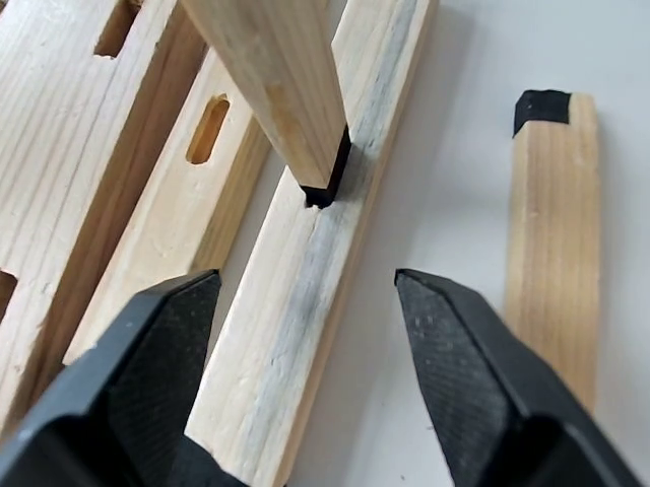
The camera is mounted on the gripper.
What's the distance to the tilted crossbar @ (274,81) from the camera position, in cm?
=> Approximately 6.0 cm.
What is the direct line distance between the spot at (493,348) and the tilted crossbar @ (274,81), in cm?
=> Somewhere around 6.5 cm.
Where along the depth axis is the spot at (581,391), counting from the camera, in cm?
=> 9.4 cm from the camera.
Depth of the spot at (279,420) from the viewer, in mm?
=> 99 mm, roughly.
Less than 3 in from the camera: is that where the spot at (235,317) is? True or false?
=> False.
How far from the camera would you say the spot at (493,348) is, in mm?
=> 57 mm or so.
